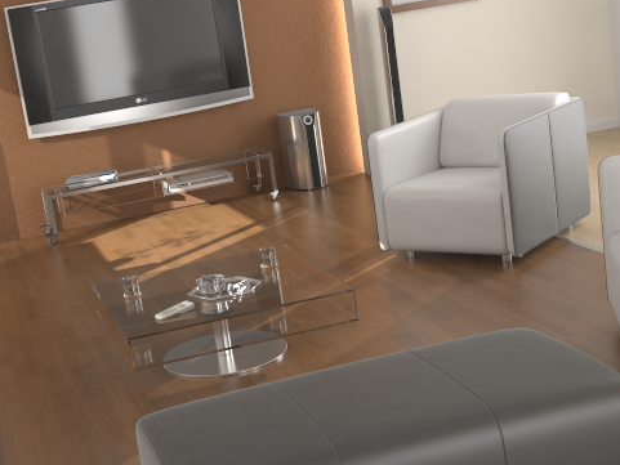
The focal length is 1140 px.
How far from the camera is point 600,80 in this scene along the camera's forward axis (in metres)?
8.70

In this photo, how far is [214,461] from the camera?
9.54ft

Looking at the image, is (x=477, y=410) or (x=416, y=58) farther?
(x=416, y=58)

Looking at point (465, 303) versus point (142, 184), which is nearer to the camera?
point (465, 303)

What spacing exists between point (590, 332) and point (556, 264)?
3.25 ft

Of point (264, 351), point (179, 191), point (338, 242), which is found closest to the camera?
point (264, 351)

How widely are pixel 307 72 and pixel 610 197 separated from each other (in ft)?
13.4

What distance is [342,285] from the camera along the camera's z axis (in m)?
4.49

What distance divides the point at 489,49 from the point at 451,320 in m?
3.95

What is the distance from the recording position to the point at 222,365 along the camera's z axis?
4.63 meters

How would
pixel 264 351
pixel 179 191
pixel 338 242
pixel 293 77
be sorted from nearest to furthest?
1. pixel 264 351
2. pixel 338 242
3. pixel 179 191
4. pixel 293 77

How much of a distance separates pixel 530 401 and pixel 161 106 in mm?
5193

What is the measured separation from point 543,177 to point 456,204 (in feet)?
1.47

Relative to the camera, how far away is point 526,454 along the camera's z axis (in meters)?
3.03

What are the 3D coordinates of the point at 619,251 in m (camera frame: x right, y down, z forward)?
(1.10, 0.07, 4.20)

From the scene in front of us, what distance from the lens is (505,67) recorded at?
27.7 ft

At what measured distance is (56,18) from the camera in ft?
24.6

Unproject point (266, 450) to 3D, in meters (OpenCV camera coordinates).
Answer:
(-0.11, 0.56, 2.93)

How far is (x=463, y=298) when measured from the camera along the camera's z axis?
513cm

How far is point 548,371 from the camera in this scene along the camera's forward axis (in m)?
3.22

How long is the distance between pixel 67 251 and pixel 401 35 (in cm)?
282

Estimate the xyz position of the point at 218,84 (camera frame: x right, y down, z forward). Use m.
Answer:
(-0.64, -1.03, 7.92)

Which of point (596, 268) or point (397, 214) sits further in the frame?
point (397, 214)
